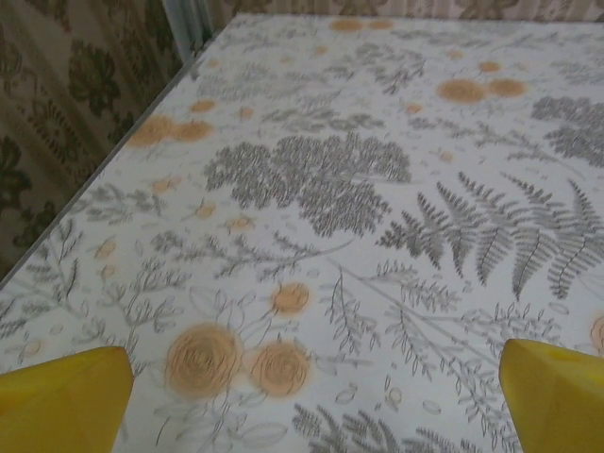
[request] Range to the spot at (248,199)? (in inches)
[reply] 10.3 inches
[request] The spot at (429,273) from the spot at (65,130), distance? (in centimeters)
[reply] 33.8 centimeters
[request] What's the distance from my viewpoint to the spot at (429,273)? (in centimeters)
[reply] 21.3 centimeters
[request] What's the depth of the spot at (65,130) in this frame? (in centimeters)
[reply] 33.5 centimeters
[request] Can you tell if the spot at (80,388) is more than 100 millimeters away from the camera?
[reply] nope
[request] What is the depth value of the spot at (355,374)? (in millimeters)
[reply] 180 millimeters
